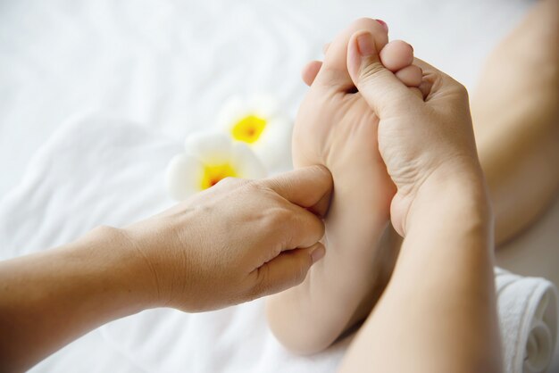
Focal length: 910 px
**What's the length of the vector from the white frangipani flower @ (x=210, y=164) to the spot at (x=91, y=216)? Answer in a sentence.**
My estimate is 4.1 inches.

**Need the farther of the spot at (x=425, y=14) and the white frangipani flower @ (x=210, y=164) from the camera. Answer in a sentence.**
It's the spot at (x=425, y=14).

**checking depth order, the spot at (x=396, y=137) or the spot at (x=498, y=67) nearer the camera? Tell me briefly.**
Closer: the spot at (x=396, y=137)

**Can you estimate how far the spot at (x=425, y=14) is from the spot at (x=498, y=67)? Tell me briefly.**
4.7 inches

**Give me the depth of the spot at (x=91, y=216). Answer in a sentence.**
It's roughly 27.1 inches from the lens.

